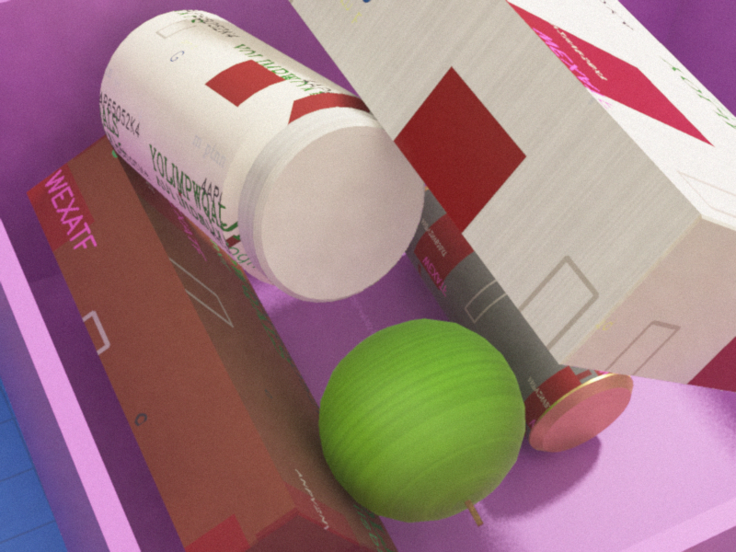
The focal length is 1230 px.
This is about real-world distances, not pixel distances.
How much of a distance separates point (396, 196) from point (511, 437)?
0.108 meters

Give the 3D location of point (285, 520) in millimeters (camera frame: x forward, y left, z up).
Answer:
(403, 27, -80)

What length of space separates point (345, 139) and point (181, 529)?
143 millimetres

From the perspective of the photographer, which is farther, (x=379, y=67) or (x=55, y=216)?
(x=55, y=216)

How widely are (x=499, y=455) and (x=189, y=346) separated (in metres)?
0.121

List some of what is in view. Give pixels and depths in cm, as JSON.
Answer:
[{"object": "jar", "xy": [261, 155], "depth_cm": 38.8}]

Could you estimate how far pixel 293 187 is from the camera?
0.386m

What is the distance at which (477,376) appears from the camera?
1.476 feet

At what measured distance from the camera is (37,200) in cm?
49.8

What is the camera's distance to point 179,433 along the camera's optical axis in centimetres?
43.0

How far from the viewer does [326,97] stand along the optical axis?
1.315 feet

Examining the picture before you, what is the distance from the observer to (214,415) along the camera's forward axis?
1.404ft

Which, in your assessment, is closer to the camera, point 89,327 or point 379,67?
point 379,67

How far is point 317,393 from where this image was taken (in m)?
0.564

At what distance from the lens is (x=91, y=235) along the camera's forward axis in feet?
1.575

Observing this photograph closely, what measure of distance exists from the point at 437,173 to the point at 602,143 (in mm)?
58

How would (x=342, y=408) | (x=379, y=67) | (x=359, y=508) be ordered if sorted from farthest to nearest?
(x=359, y=508) → (x=342, y=408) → (x=379, y=67)

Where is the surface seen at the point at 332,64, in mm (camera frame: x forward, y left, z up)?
(572, 16, 98)
